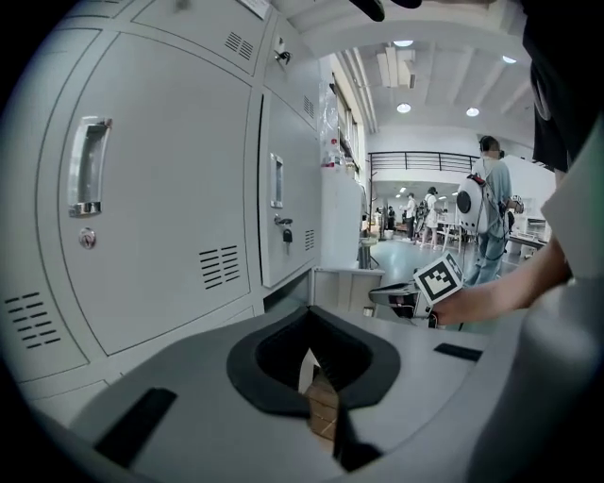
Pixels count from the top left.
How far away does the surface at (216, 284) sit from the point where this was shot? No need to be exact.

0.21 metres.

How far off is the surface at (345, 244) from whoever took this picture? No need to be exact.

0.70 metres.

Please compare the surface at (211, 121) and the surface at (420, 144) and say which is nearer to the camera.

The surface at (211, 121).

